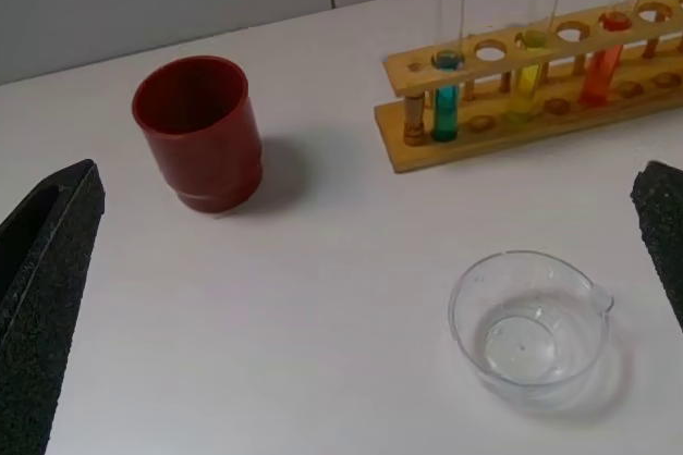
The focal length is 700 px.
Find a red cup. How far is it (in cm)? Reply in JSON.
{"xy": [204, 162], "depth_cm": 47.7}
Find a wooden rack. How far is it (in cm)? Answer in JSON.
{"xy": [654, 83], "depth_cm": 53.1}
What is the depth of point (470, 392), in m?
0.417
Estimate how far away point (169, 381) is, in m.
0.446
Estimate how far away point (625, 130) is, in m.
0.523
